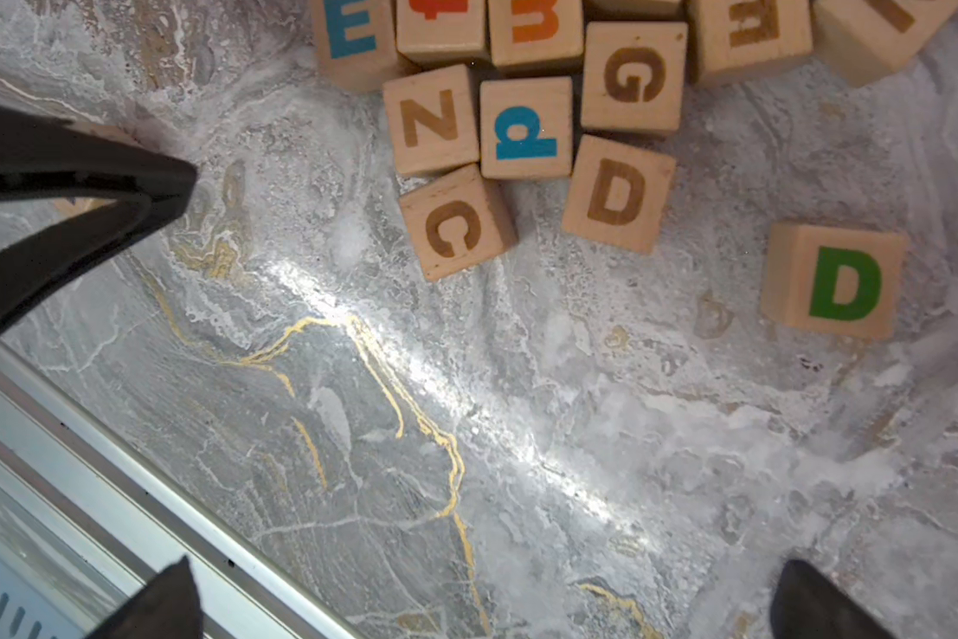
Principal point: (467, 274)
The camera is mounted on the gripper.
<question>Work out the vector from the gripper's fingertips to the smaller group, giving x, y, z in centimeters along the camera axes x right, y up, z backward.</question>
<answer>5.1, 11.8, -8.1</answer>
